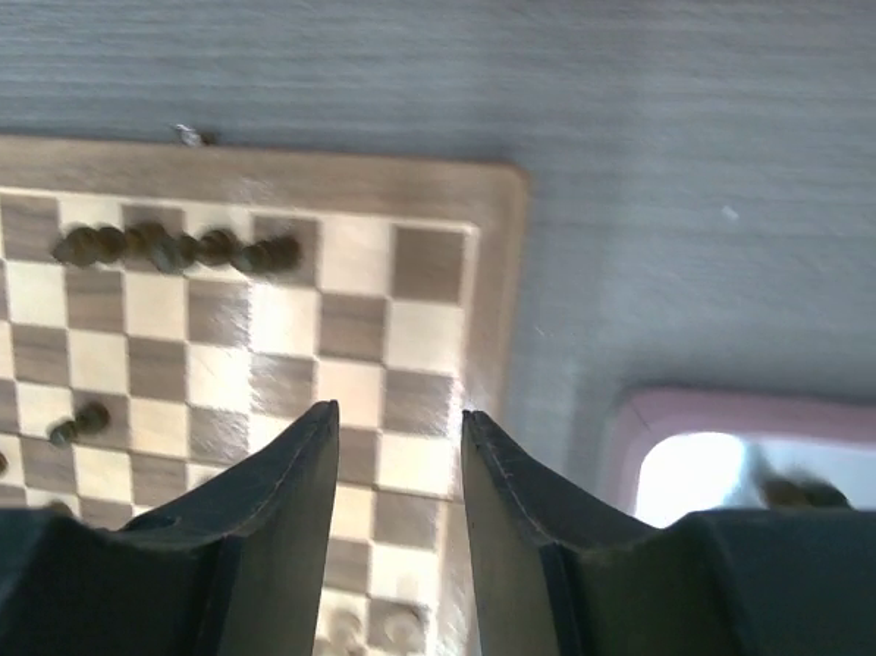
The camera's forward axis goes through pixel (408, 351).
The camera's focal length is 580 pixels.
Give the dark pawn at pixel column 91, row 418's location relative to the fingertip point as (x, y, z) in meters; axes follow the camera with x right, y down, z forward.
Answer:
[-0.146, 0.014, 0.118]
